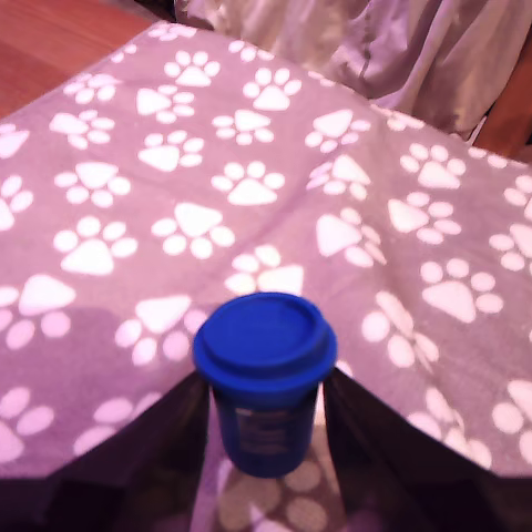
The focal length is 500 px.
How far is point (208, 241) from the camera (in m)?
0.21
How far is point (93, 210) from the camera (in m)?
0.22
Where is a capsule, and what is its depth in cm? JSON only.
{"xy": [266, 366], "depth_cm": 10.7}
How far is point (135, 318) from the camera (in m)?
0.18
